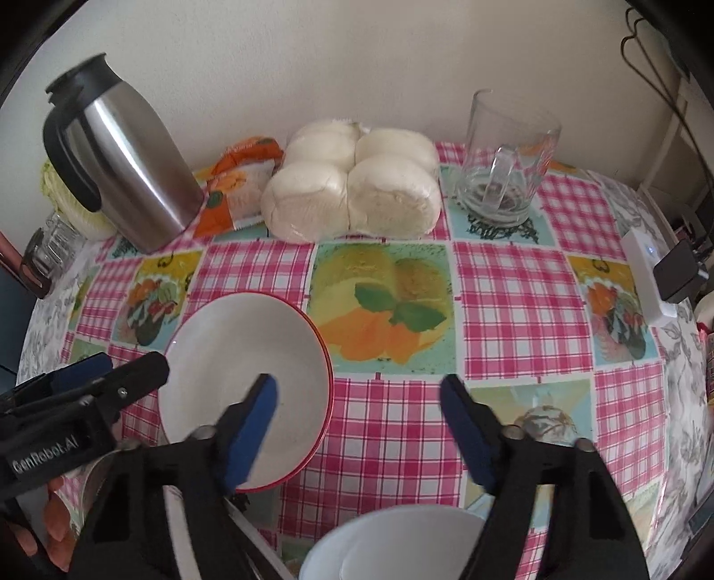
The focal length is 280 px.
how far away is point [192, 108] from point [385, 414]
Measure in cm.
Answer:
About 47.2 cm apart.
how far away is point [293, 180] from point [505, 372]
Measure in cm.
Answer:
About 21.0 cm apart.
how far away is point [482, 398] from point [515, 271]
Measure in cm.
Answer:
About 11.4 cm apart.
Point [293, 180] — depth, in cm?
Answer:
About 18.5 cm from the camera.
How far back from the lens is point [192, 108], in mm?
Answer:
That's 277 mm.
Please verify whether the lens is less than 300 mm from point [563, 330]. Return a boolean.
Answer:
true
